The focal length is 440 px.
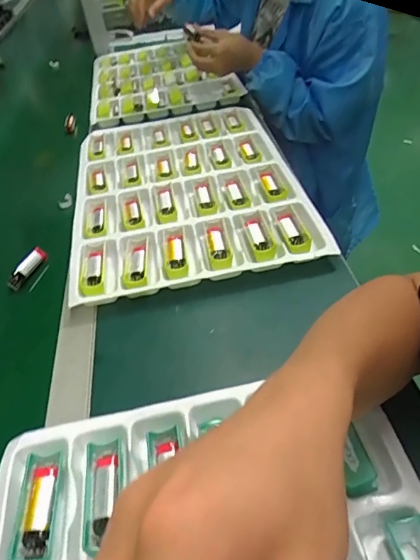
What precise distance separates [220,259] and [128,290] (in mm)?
113

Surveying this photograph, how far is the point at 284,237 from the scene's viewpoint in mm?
532

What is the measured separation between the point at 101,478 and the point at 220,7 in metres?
0.924

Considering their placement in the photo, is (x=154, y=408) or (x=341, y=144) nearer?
(x=154, y=408)

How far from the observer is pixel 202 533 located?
0.124m

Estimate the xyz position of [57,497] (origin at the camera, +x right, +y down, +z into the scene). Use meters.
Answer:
(-0.118, 0.170, 0.343)

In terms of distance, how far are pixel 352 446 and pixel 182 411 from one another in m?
0.140

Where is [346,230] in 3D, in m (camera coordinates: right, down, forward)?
(0.384, -0.141, 1.238)

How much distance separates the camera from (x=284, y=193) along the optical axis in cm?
59.5

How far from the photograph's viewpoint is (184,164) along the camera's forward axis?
2.256 feet

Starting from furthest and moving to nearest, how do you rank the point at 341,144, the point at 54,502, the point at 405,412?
the point at 341,144 → the point at 405,412 → the point at 54,502

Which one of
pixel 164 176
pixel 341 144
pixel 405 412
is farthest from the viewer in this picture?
pixel 341 144

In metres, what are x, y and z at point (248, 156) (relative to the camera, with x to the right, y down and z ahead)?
(0.060, -0.191, 0.680)

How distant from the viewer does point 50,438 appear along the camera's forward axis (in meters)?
0.372

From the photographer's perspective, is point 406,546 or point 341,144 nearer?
point 406,546

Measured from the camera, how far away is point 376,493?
326mm

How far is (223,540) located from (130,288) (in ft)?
1.279

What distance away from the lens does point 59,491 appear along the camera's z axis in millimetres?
346

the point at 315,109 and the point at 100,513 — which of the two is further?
the point at 315,109

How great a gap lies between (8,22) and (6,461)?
1686mm

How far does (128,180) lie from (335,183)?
1.938 feet

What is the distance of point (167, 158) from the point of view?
698 mm

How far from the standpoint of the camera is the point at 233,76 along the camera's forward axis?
85.3 centimetres
